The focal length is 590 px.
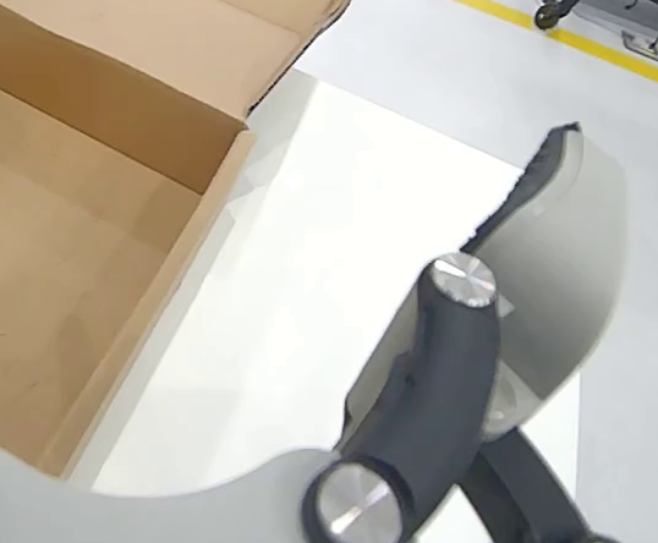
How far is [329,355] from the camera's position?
13.80 inches

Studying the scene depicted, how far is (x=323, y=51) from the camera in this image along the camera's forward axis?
143.4 centimetres

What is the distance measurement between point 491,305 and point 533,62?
69.70 inches

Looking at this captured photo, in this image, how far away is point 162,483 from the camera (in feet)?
0.942

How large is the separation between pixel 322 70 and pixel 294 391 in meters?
1.187

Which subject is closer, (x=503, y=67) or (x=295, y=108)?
(x=295, y=108)

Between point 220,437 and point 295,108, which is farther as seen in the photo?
point 295,108

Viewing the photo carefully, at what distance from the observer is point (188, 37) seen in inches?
14.47

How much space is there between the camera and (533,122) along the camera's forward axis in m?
1.517

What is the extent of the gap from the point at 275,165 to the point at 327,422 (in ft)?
0.540

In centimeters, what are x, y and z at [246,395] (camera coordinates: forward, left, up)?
(32.2, 4.3, -6.2)

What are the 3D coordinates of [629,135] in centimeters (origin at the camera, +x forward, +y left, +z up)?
(161.6, -74.0, 34.1)

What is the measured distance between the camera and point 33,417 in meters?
0.264

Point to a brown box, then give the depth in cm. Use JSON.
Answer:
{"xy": [18, 171], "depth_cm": 31.6}

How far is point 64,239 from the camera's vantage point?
30.9 cm

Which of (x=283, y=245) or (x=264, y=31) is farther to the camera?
(x=264, y=31)

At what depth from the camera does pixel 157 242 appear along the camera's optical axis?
1.085ft

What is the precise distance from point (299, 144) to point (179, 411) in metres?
0.204
